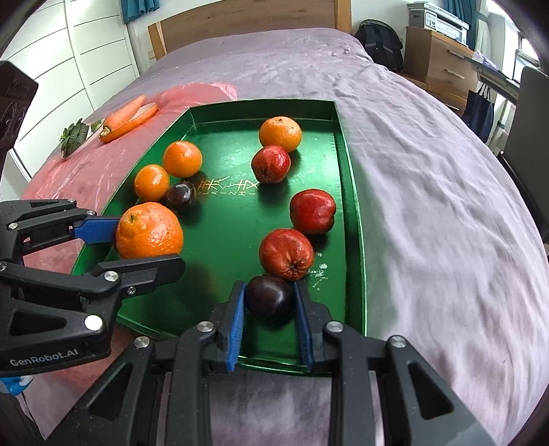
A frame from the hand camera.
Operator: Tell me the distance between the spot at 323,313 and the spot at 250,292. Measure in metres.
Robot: 0.042 m
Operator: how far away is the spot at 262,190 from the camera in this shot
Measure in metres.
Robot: 0.191 m
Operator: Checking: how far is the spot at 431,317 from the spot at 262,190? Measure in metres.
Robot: 0.170 m
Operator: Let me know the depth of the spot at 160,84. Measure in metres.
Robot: 0.624 m
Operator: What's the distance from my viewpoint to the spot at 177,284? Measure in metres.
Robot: 0.140 m
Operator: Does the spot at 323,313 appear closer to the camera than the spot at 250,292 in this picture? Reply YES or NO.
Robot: YES
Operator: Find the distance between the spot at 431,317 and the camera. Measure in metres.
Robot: 0.101 m
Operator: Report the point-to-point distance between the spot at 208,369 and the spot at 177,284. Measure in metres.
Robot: 0.092 m
